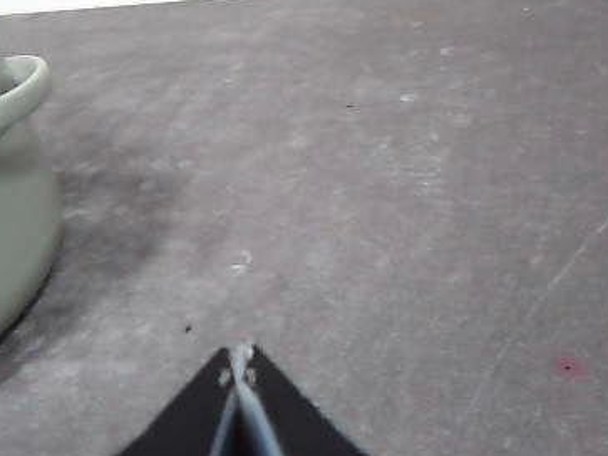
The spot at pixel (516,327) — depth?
0.319 m.
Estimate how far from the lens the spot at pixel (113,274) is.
0.388 m.
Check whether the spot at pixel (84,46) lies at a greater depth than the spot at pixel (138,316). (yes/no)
Yes.
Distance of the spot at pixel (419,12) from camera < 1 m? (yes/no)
Yes.
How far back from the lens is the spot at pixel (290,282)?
0.364 m.
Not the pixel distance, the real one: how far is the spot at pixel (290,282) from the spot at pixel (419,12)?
0.380 m.
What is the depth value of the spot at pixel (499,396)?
0.289 m.
